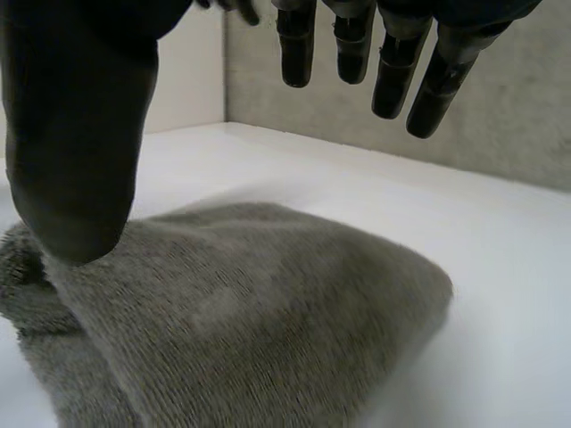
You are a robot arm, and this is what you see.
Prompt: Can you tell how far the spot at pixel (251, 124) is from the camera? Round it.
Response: Estimated at 97 centimeters.

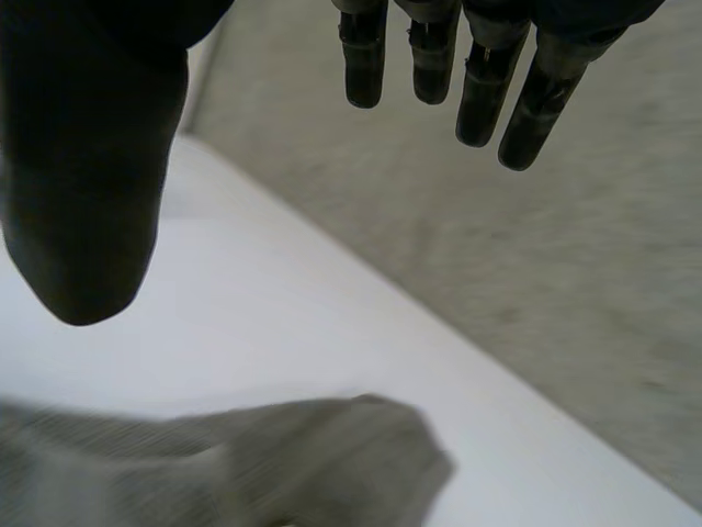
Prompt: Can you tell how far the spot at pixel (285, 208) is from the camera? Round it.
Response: Estimated at 84 centimeters.

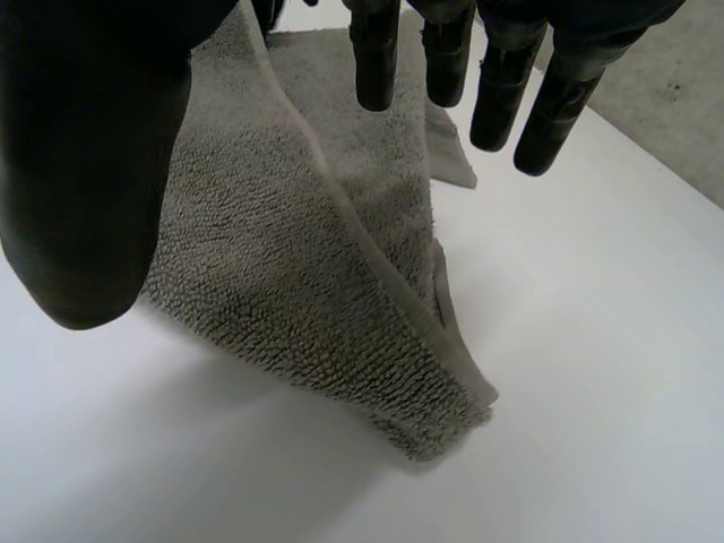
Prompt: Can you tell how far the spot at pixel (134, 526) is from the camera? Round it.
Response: Estimated at 24 centimeters.

